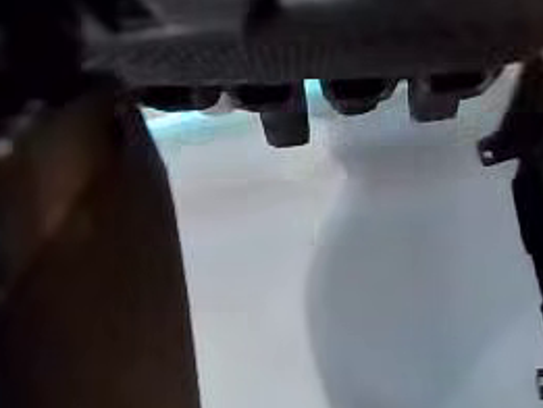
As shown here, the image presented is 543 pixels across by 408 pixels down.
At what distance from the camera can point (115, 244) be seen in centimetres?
5.5

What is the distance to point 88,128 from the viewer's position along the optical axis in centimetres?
5.1

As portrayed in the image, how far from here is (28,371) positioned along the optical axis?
1.65 inches

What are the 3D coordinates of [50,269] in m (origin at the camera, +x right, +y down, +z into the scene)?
(-0.016, 0.005, 0.044)

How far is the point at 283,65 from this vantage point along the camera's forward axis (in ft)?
0.24

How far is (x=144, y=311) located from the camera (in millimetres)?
66

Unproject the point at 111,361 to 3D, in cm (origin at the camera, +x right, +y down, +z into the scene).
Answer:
(-1.5, 1.5, 5.7)

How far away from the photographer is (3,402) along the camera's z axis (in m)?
0.04

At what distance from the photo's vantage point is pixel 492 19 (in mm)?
65

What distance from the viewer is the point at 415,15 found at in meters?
0.06

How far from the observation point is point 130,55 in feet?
0.21

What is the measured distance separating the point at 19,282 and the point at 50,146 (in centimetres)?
1.1

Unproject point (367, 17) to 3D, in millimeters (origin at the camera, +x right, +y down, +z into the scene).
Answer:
(10, -18, 63)
